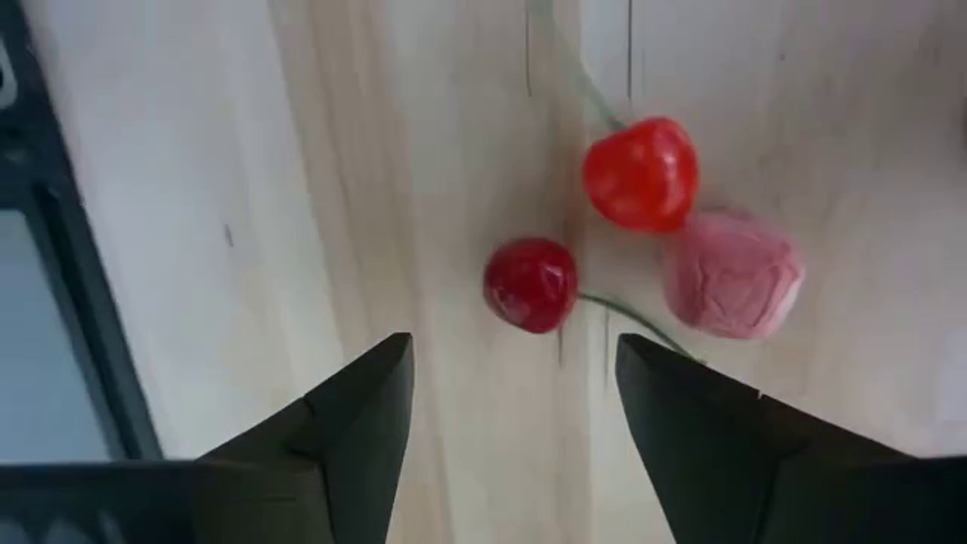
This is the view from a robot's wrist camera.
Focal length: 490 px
The bright red cherry at pixel (642, 174) — left of the gripper or not? No.
wrist view, fingers at the dark red cherry at pixel (529, 283), up or down? up
